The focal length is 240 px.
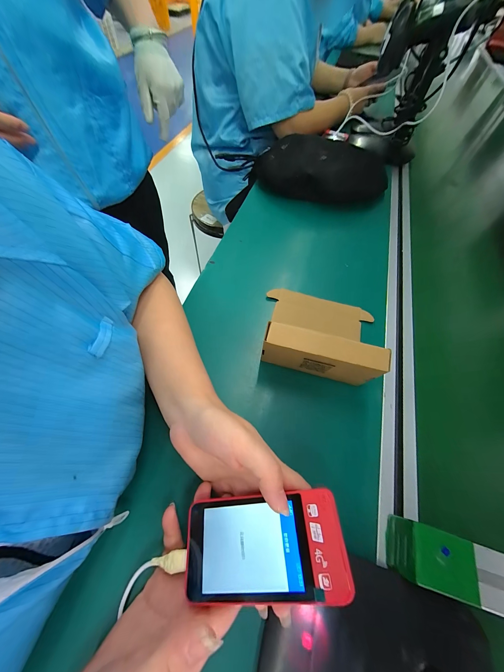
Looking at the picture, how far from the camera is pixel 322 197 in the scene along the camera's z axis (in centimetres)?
48.9

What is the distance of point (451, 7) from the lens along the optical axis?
0.405 metres

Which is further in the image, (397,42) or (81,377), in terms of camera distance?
(397,42)

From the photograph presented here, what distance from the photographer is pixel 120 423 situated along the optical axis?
20.4 centimetres

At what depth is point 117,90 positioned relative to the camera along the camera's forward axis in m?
0.373

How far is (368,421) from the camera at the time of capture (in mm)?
284

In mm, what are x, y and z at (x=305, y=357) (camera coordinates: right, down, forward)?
(57, 23, 255)

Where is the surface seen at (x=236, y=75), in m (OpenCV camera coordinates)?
(-0.036, -0.599, 0.545)

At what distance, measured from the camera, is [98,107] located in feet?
1.142

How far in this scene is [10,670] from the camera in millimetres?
149

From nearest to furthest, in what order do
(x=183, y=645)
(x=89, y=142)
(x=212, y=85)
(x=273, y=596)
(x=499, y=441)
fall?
(x=183, y=645) → (x=273, y=596) → (x=89, y=142) → (x=212, y=85) → (x=499, y=441)

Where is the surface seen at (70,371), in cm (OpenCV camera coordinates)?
(-13.5, 2.6, 17.6)

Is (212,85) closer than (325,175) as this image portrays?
No

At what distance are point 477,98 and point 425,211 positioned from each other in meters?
0.866

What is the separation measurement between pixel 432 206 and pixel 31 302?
1.429 metres

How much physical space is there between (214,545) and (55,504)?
11.5 cm

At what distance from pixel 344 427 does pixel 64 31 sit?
22.83 inches

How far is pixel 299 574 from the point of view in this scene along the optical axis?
160mm

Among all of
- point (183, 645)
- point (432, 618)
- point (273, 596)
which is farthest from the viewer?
point (432, 618)

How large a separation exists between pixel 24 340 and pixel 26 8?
1.226 ft

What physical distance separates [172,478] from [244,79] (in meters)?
0.775

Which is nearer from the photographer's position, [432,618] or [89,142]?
[432,618]

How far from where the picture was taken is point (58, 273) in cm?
15.7
